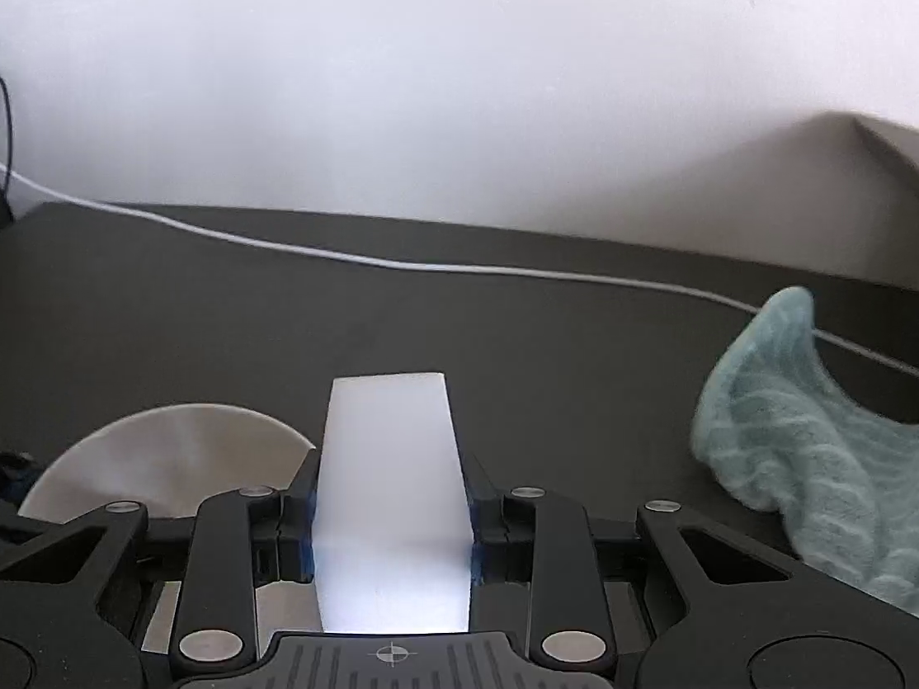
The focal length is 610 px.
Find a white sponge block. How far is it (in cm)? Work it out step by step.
Pixel: (393, 531)
Endpoints: (316, 508), (466, 501)
Size in the image = sqrt((466 - 316)^2 + (508 - 501)^2) = 150 px
True size: about 2.7 cm
Distance = focal length * true size / size in the image = 610 * 2.7 / 150 = 11.0 cm
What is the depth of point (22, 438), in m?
0.347
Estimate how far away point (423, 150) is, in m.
0.511
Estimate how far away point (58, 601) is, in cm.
6.1
